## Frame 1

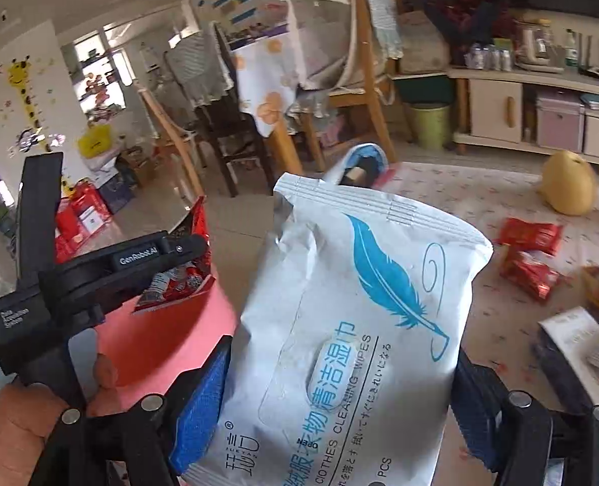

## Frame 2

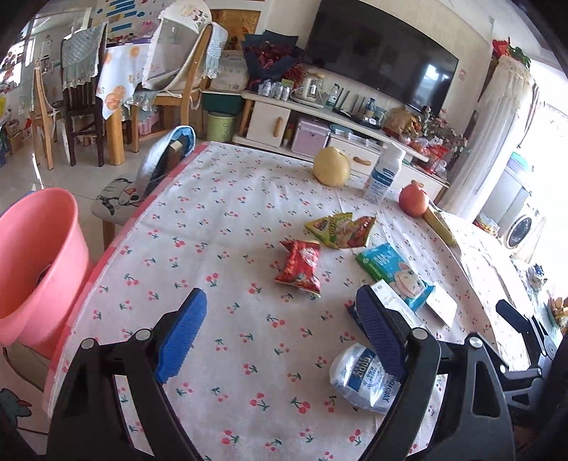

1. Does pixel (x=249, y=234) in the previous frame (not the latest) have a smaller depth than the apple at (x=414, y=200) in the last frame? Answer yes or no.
No
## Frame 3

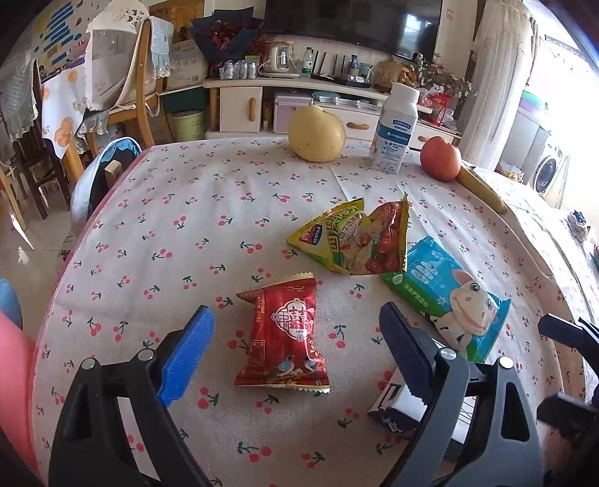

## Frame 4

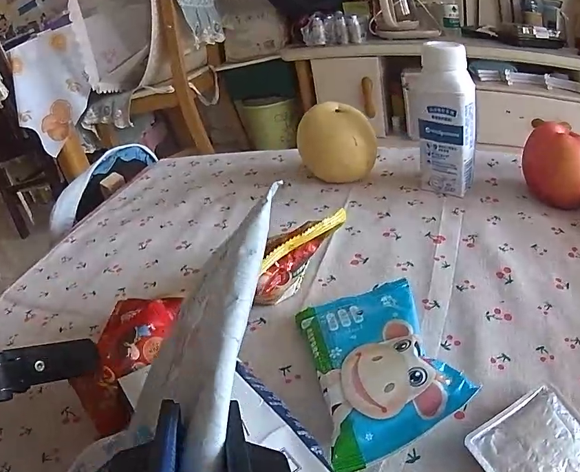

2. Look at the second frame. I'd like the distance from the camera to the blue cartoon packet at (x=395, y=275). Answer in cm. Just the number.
26.0
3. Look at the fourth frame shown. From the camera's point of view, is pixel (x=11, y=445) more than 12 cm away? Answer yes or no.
Yes
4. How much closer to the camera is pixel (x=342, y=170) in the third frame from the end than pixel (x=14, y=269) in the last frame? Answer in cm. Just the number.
101.5
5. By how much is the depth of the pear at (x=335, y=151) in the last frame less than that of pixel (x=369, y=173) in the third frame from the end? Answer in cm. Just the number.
108.5
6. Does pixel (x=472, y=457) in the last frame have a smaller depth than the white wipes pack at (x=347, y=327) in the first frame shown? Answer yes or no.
No
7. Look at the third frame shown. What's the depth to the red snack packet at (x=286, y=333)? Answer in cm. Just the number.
11.7
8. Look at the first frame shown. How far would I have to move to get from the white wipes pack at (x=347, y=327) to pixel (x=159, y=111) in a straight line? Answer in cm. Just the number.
185.2
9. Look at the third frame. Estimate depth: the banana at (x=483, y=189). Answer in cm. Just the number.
28.5
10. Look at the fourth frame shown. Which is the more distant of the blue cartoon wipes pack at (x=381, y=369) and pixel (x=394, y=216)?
pixel (x=394, y=216)
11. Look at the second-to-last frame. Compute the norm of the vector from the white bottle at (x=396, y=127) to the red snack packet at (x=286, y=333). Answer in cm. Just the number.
28.8
